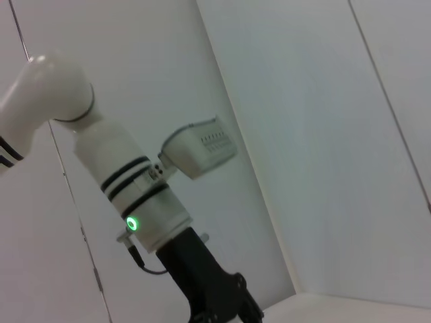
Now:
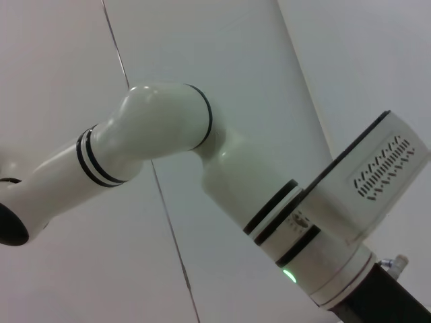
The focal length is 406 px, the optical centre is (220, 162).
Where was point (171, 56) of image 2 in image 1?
[81, 49]
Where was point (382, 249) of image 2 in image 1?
[294, 243]
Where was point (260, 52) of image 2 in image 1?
[177, 50]
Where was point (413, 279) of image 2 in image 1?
[321, 271]
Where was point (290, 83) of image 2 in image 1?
[208, 82]
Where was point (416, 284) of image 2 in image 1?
[324, 275]
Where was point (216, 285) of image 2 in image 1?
[131, 288]
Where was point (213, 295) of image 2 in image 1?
[127, 299]
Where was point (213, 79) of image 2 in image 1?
[128, 75]
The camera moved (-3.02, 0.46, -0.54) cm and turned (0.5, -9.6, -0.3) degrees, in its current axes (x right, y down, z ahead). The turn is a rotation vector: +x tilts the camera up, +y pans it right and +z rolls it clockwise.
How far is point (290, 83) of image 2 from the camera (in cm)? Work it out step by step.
In image 1: (208, 82)
Lens distortion: small
Corrected for the turn = (208, 82) rotated by (-0.5, 9.6, 0.3) degrees = (277, 85)
Parallax in x = 277 - 290 = -13 px
Pixels from centre = 277 - 220 = 57 px
Depth = (focal length * move right - pixels from centre * move ahead) / parallax = (406 * (-3.02) - 57 * (-0.54)) / (-13) = (-1226.12 - (-30.78)) / (-13) = -1195.34 / (-13) = 91.9 cm
